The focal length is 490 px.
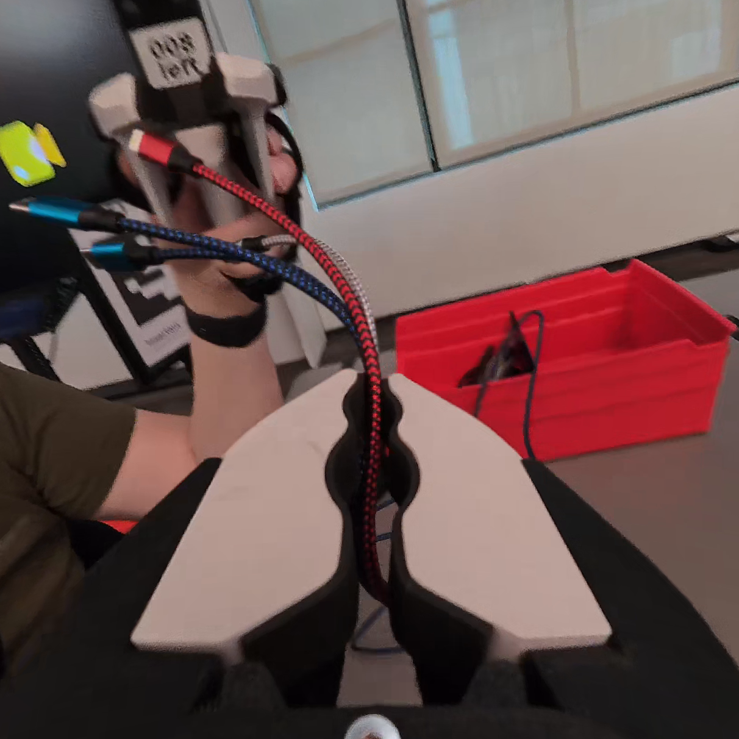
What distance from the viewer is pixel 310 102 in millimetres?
2725

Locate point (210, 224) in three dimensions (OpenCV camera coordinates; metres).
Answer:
(-0.095, -0.085, 0.305)

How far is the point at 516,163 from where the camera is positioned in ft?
8.81

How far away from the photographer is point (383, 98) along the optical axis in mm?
2687

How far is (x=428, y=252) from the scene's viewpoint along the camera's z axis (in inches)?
114.66

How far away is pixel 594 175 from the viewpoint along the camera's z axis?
8.771 feet

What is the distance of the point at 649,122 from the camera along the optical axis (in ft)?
8.37

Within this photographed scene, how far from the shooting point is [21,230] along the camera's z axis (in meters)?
1.53

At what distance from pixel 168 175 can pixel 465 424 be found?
0.21m

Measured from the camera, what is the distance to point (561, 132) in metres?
2.67

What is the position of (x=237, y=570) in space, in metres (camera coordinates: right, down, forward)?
(-0.020, 0.030, 0.072)

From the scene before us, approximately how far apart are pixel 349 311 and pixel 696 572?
1.066ft

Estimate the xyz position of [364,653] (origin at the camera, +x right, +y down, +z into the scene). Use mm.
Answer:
(-3, 201, 331)

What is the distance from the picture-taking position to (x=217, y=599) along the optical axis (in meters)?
0.07
